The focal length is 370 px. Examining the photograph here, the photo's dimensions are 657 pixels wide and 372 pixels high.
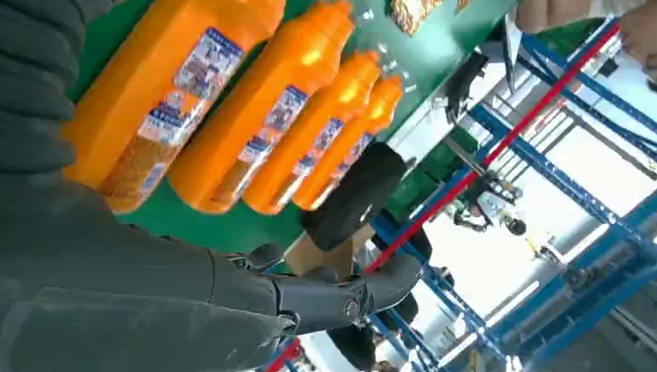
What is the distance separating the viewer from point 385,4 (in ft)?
1.629

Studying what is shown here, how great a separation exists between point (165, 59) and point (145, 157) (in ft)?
0.279

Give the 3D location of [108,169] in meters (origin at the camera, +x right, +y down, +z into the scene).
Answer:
(-0.179, -0.013, 0.298)

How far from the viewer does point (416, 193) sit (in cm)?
282.7

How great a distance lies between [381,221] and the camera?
9.945 ft

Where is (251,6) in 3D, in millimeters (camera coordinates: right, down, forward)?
(-56, -130, 266)

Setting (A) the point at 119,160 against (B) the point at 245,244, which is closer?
(A) the point at 119,160

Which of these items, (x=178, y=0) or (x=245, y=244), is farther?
(x=245, y=244)

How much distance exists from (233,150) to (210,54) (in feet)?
0.442

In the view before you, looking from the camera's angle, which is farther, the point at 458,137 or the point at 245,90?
the point at 458,137

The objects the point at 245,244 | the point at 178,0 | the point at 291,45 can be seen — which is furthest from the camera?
the point at 245,244

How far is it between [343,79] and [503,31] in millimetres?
589

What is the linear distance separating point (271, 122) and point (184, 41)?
0.141 meters

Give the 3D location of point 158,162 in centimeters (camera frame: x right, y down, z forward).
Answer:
(-14.7, -2.1, 31.9)

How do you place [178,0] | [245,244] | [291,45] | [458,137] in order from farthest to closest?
[458,137] → [245,244] → [291,45] → [178,0]

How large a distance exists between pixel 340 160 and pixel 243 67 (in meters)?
0.263

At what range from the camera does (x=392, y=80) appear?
602 millimetres

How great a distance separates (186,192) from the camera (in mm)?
414

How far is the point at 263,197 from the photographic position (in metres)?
0.531

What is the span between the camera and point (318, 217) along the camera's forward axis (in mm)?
856

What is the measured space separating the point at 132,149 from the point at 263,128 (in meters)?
0.139

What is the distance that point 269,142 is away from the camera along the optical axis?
1.361ft

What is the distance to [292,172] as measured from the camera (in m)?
0.526
